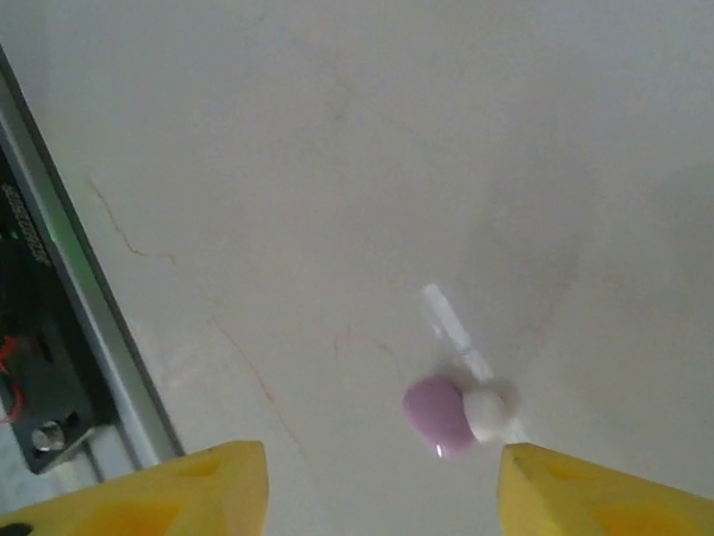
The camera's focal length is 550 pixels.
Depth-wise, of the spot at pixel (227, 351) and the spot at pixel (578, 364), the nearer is the spot at pixel (578, 364).
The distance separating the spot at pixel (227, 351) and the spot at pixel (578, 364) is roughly 12.1 cm.
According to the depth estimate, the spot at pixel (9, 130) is 26.1 cm from the camera.
